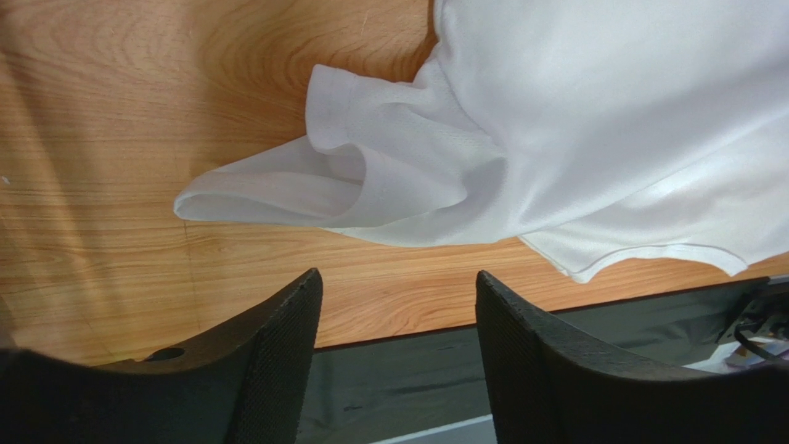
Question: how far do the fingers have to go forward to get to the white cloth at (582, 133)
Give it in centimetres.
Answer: Roughly 9.1 cm ahead of the tips.

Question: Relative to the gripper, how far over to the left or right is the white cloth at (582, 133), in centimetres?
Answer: 9.6 cm to the right or so.

